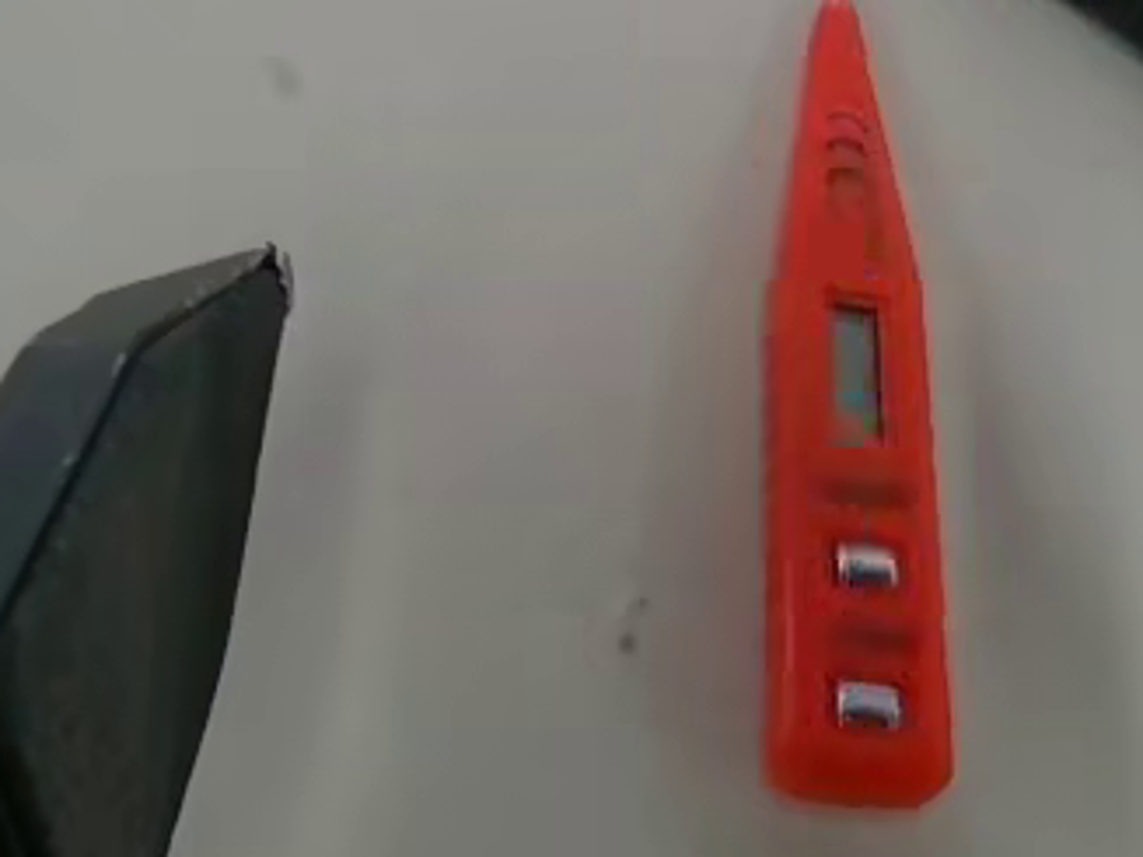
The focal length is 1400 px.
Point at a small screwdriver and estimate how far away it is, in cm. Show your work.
Position in the image: (854, 536)
Opposite edges: (767, 363), (924, 363)
Size in the image = 924 − 767 = 157 px
Actual size ≈ 1.6 cm
Depth = focal length × actual size ÷ size in the image = 1400 × 1.6 ÷ 157 = 14.3 cm
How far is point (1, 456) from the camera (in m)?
0.068
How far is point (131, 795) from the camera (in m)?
0.071
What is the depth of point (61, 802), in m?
0.064
